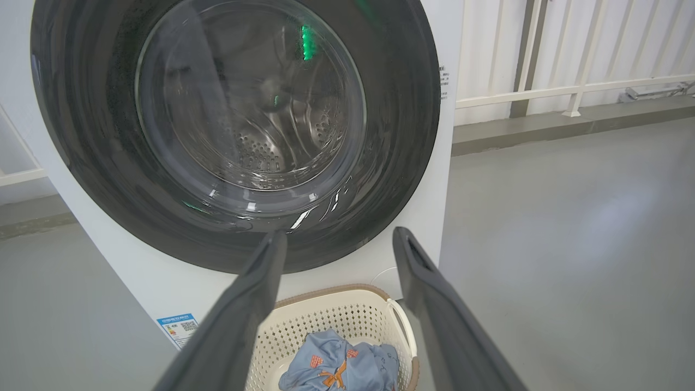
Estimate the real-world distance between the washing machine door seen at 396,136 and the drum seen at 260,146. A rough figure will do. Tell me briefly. Roughly 8 inches in a straight line.
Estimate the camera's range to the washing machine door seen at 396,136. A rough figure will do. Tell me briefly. Close to 15 inches.
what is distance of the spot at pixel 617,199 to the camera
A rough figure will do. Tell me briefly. Estimated at 35 inches.
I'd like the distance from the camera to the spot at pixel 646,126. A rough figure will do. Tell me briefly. Roughly 54 inches.
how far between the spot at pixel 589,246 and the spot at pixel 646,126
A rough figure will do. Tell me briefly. About 50 inches apart.
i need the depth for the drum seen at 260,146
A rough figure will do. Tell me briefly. Maybe 17 inches.
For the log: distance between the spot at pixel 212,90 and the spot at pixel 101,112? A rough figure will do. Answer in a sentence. That's roughly 5 inches.
